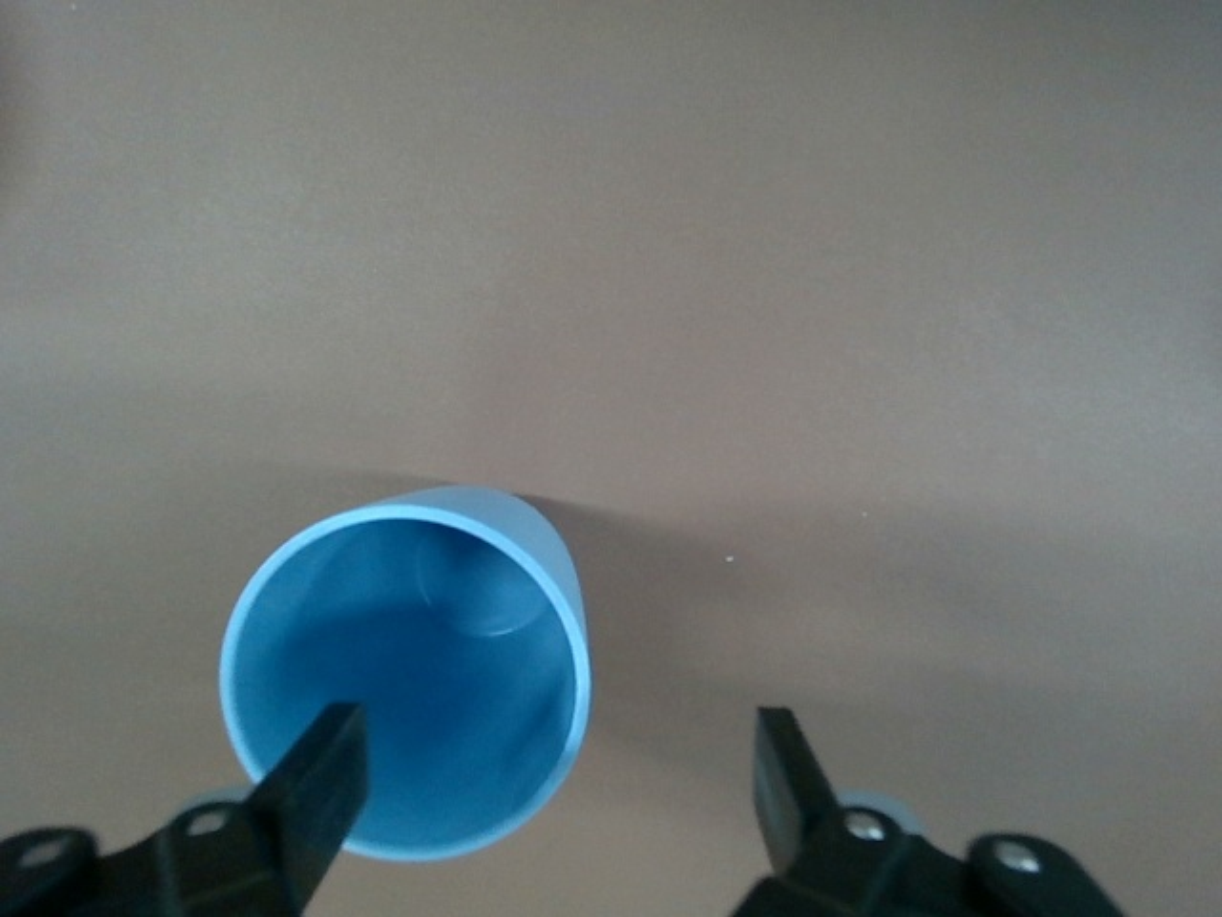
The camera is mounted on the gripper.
- In the real world, how wide is the light blue cup? Tell me briefly.
- The width of the light blue cup is 7.9 cm.
- How far from the camera would you say the light blue cup is? Tell me briefly.
- The light blue cup appears at a camera distance of 26.0 cm.
